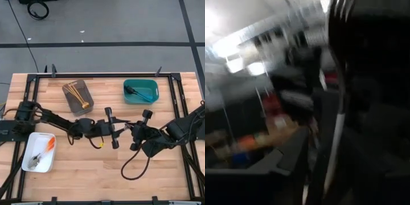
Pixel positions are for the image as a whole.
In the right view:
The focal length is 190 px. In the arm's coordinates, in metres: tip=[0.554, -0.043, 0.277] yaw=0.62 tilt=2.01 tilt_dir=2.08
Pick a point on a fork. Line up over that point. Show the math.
Fork: at (337, 128)
Spot straight below the gripper: (330, 146)
Gap right in the image ≈ 0.008 m
Gap up in the image ≈ 0.001 m
Image right, in the arm's axes = (cos(yaw), sin(yaw)) = (cos(0.62), sin(0.62)) = (0.814, 0.581)
Image up, in the arm's axes = (-sin(yaw), cos(yaw)) = (-0.581, 0.814)
Move = gap right × image right + gap up × image up = 0.008 × (0.814, 0.581) + 0.001 × (-0.581, 0.814) = (0.006, 0.005) m
Target = tip + move = (0.554, -0.043) + (0.006, 0.005) = (0.560, -0.038) m
Distance to move = √(0.006² + 0.005²) = 0.008 m
Lined up to begin with (within 0.02 m)? 0.008 < 0.02, so yes
